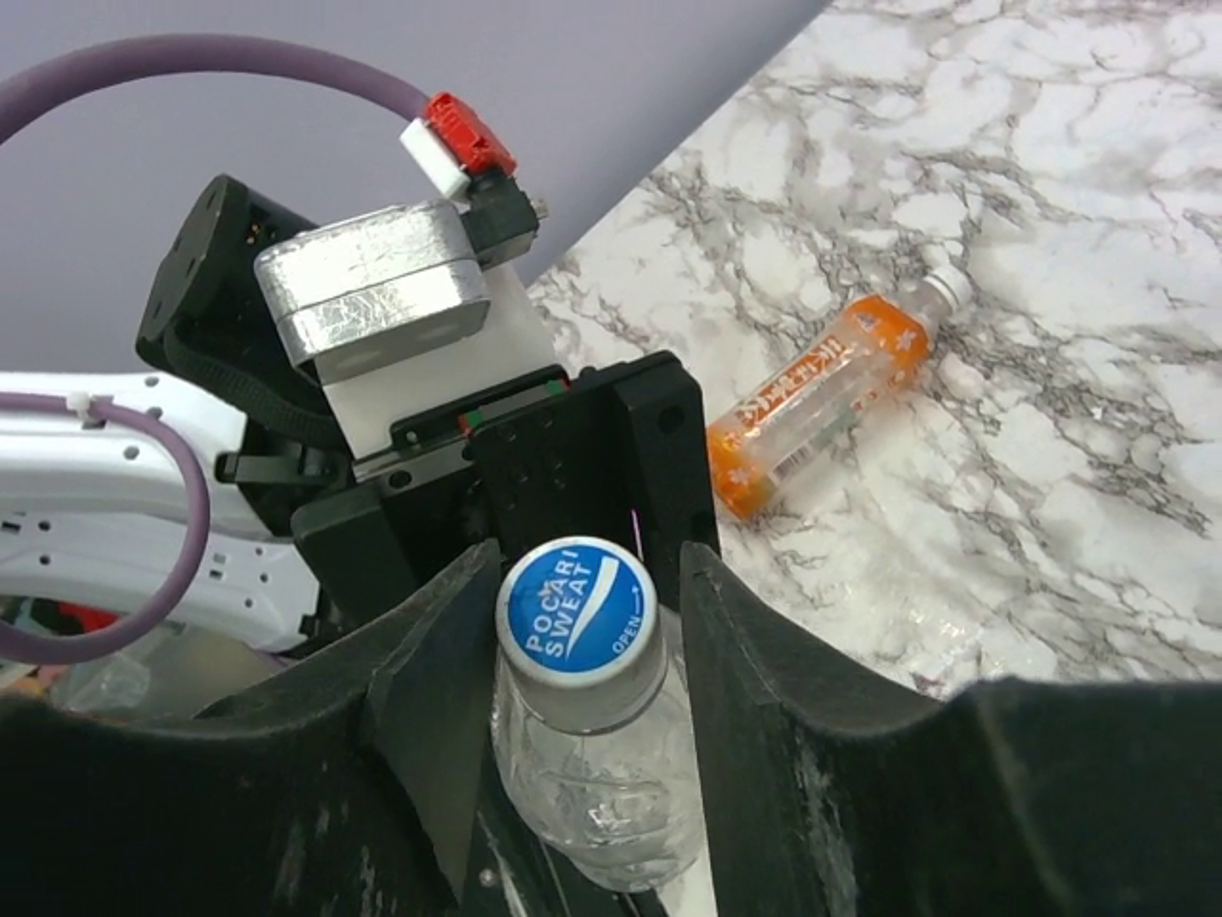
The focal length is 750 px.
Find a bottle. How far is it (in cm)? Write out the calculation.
Location: (871, 352)
Endpoints: (808, 348), (862, 410)
Span in pixels = √((862 - 808)² + (410 - 348)²) = 82 px
Actual span ≈ 5.4 cm
Depth = focal length · actual span / span in pixels = 750 · 5.4 / 82 = 49.4 cm
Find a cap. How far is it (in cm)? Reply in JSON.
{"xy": [579, 635], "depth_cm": 13.0}
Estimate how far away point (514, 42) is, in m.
0.639
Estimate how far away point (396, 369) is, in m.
0.185
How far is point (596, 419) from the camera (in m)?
0.201
